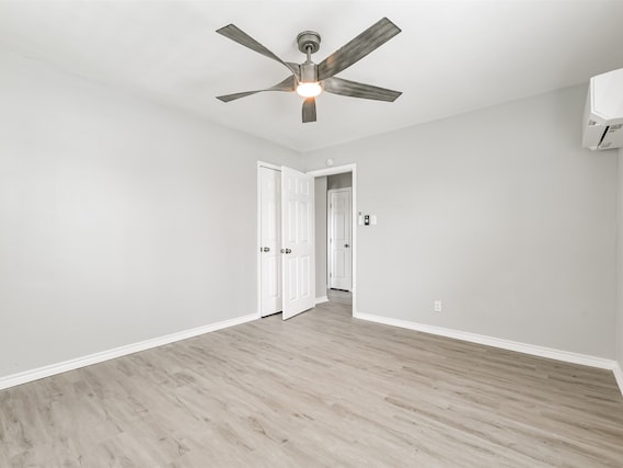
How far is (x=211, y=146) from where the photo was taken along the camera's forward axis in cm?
364

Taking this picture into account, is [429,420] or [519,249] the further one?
[519,249]

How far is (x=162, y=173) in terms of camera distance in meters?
3.17

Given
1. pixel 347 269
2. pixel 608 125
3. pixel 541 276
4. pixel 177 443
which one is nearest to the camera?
pixel 177 443

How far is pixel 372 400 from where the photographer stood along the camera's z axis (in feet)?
6.93

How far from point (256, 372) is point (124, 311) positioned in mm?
1477

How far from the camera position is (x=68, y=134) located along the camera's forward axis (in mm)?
2553

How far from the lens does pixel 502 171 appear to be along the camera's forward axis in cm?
312

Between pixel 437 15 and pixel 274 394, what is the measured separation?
283 cm

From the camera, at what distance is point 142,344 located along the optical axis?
3.00m

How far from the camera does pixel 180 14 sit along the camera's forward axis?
1867 mm

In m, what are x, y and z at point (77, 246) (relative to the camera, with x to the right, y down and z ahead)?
(-2.08, 0.11, 2.58)

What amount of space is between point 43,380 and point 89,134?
213 cm

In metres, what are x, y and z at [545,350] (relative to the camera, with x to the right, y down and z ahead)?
(2.25, 1.12, 2.86)

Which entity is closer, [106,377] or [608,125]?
[608,125]

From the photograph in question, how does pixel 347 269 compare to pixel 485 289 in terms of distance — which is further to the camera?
pixel 347 269

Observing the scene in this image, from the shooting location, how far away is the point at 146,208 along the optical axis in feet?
9.98

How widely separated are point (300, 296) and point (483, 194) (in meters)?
2.76

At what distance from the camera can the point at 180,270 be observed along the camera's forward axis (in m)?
3.31

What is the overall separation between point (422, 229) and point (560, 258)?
4.35 feet

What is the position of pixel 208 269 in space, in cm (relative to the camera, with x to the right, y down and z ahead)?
(-127, 43, 359)

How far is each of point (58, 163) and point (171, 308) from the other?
172 cm

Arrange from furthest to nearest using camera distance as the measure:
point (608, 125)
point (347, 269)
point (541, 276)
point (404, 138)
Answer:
point (347, 269) → point (404, 138) → point (541, 276) → point (608, 125)
